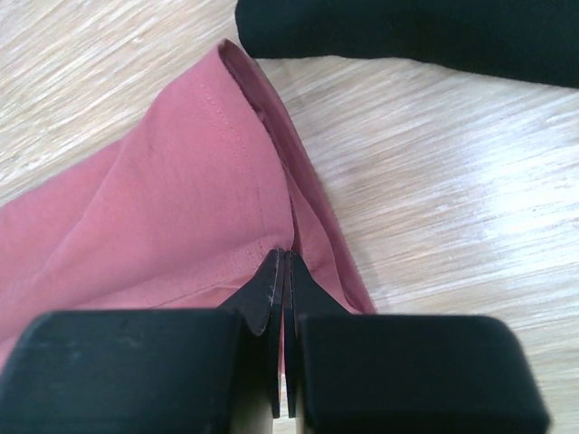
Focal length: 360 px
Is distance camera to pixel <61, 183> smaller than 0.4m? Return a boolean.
True

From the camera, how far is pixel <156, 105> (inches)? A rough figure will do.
8

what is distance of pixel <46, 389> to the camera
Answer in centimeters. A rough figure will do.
3

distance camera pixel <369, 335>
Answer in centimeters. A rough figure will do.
3

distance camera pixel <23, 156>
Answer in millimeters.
269

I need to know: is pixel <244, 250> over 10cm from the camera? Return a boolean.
True

